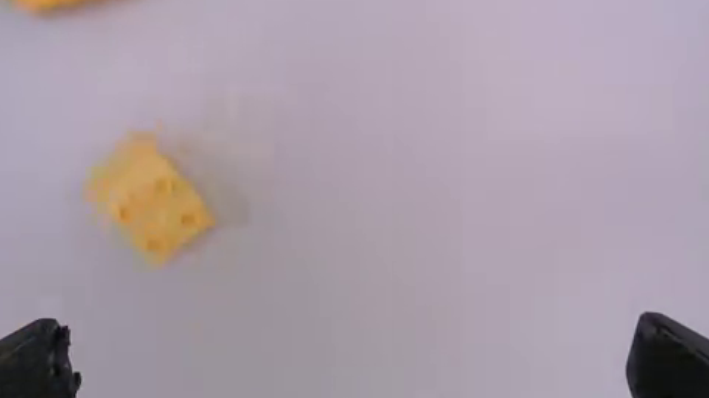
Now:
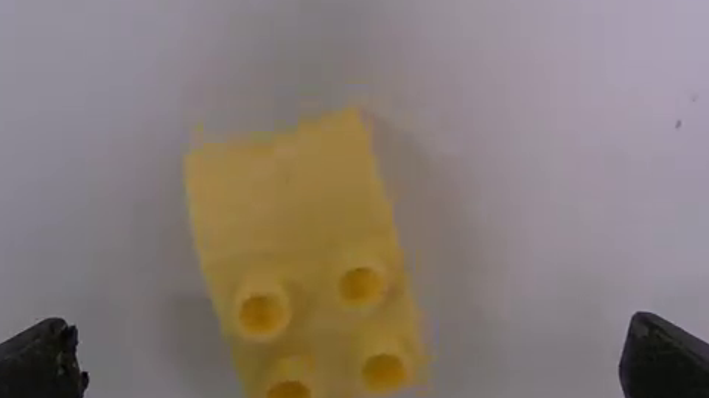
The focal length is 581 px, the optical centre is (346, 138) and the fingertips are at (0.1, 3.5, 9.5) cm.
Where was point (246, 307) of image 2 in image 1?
[125, 217]
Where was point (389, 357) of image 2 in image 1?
[188, 215]
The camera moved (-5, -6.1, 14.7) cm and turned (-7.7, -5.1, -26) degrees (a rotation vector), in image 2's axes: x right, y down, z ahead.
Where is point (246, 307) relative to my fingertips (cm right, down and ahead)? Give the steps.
Same point in image 1: (125, 217)
Lens distortion: small
With the camera's turn undone = (125, 217) rotated by (7.7, 5.1, 26) degrees = (186, 50)
Parallax in y = 50 − 307 = -257 px
Pixels from centre = 50 − 138 = -88 px
Depth = (focal length × move down − pixels from centre × move ahead) ÷ parallax = (581 × (-6.1) − (-88) × 14.7) ÷ (-257) = (-3544.1 − (-1293.6)) ÷ (-257) = -2250.5 ÷ (-257) = 8.8 cm
Right of the camera = (x − centre x) × depth ÷ focal length = (246 − 346) × 8.8 ÷ 581 = -1.5 cm
Down from the camera = (y − centre y) × depth ÷ focal length = (307 − 138) × 8.8 ÷ 581 = 2.6 cm
From the fingertips = (right, down, depth) − fingertips = (-1.5, 2.6, 8.8) − (0.1, 3.5, 9.5) = (-1.6, -0.9, -0.7) cm
If I closed now, would that point be between the fingertips? maybe
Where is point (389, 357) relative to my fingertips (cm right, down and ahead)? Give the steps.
Same point in image 1: (188, 215)
Lens distortion: small
With the camera's turn undone = (188, 215) rotated by (7.7, 5.1, 26) degrees = (241, 74)
Parallax in y = 74 − 357 = -283 px
Pixels from centre = 74 − 138 = -64 px
Depth = (focal length × move down − pixels from centre × move ahead) ÷ parallax = (581 × (-6.1) − (-64) × 14.7) ÷ (-283) = (-3544.1 − (-940.8)) ÷ (-283) = -2603.3 ÷ (-283) = 9.2 cm
Right of the camera = (x − centre x) × depth ÷ focal length = (389 − 346) × 9.2 ÷ 581 = 0.7 cm
Down from the camera = (y − centre y) × depth ÷ focal length = (357 − 138) × 9.2 ÷ 581 = 3.5 cm
From the fingertips = (right, down, depth) − fingertips = (0.7, 3.5, 9.2) − (0.1, 3.5, 9.5) = (0.6, 0.0, -0.3) cm
If I closed now, would that point be between the fingertips? yes
